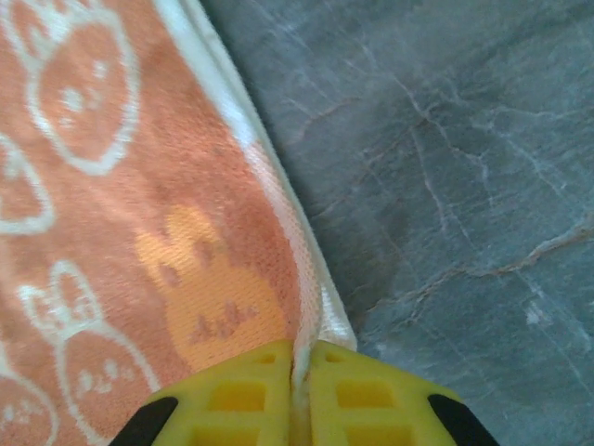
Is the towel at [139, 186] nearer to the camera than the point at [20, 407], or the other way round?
towel at [139, 186]

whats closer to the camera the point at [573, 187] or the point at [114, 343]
point at [573, 187]

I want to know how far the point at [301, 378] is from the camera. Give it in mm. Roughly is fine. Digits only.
75

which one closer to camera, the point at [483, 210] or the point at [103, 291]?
point at [483, 210]

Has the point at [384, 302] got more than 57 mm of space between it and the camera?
yes

